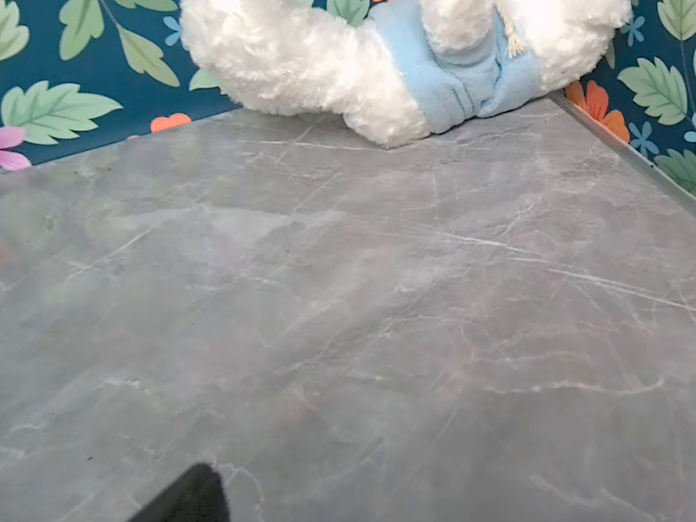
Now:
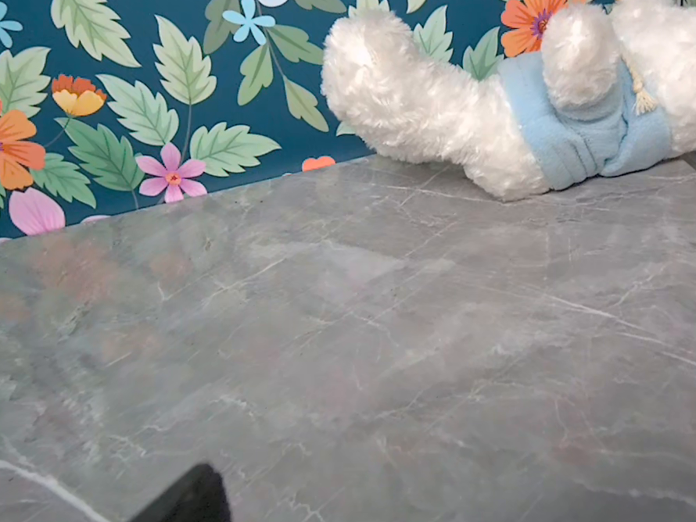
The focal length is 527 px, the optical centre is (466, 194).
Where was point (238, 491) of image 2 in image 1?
[150, 467]
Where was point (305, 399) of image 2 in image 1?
[208, 367]
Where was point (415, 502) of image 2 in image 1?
[343, 438]
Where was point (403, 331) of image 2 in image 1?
[304, 284]
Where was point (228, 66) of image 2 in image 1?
[43, 13]
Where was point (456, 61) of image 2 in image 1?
[320, 5]
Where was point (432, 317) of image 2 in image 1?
[331, 267]
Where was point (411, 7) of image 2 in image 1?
out of view
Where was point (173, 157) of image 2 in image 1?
out of view
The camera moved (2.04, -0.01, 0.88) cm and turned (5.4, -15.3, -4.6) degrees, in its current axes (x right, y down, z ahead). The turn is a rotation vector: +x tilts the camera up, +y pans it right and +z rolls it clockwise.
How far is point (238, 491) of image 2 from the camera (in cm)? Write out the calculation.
In image 1: (150, 467)
Lens distortion: small, but non-square pixels can throw off triangulation
Depth ~ 23.8 cm
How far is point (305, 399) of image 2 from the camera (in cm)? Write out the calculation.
In image 1: (208, 367)
Lens distortion: small, but non-square pixels can throw off triangulation
Depth ~ 27.5 cm
